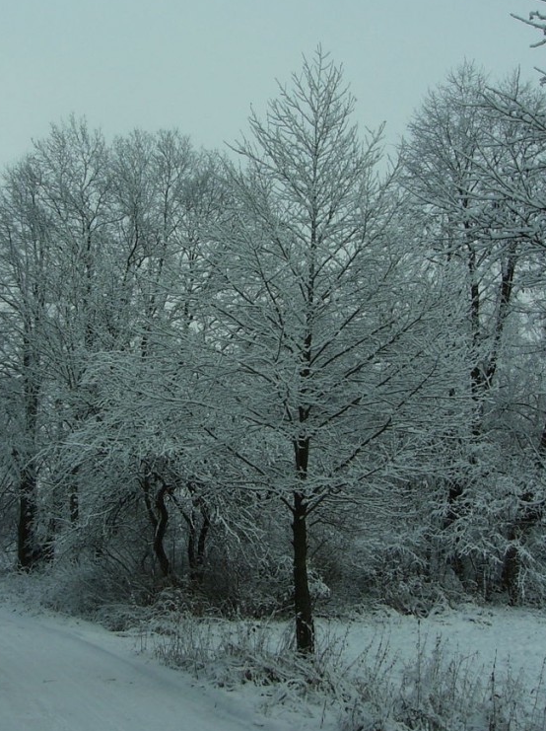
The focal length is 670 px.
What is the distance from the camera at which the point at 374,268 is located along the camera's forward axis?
776 cm

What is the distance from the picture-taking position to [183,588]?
42.4ft

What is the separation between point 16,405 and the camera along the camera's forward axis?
58.2 ft

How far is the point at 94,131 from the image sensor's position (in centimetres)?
1884

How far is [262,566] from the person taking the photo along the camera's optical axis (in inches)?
532

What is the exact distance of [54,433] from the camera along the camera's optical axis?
16.9 metres

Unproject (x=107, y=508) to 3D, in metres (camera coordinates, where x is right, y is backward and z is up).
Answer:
(-3.41, -13.89, -2.94)

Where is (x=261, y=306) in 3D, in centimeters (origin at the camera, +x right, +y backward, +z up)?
(-13, -756, 67)

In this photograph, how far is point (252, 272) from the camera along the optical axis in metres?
7.52

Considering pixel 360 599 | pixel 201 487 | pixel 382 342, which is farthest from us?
pixel 360 599

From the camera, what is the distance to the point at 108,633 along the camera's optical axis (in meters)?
10.9

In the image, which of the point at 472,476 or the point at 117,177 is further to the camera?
the point at 117,177

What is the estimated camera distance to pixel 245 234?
7546mm

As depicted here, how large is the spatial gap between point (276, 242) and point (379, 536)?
8231 mm

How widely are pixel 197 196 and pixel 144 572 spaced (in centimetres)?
945

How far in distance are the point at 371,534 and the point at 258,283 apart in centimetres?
681

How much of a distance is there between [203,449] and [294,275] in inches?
89.0

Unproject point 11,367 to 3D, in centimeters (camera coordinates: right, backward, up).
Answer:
(-702, -1778, -5)

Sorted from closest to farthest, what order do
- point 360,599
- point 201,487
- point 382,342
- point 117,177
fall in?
point 382,342 < point 201,487 < point 360,599 < point 117,177

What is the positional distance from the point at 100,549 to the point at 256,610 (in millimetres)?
3804

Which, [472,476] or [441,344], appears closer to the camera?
[441,344]

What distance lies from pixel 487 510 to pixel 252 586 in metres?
5.46

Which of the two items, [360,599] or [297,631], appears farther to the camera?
[360,599]
